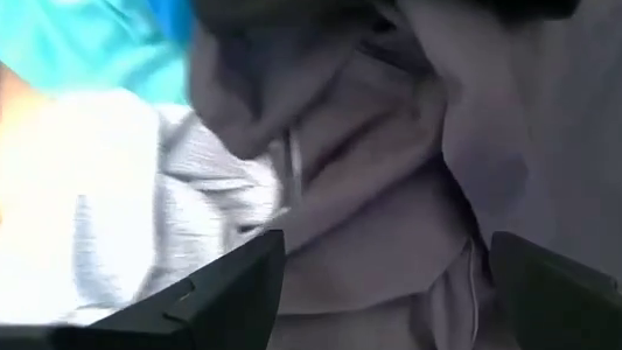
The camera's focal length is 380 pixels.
Q: Is the cloth near (142, 202) leftward or rightward of the gripper?
1. right 2. left
A: 2.
Q: How far past the fingertips, in the pointing direction, is the cloth near (142, 202)?
1. 3.9 inches 2. 35.5 inches 3. 17.0 inches 4. 8.2 inches
A: 1.
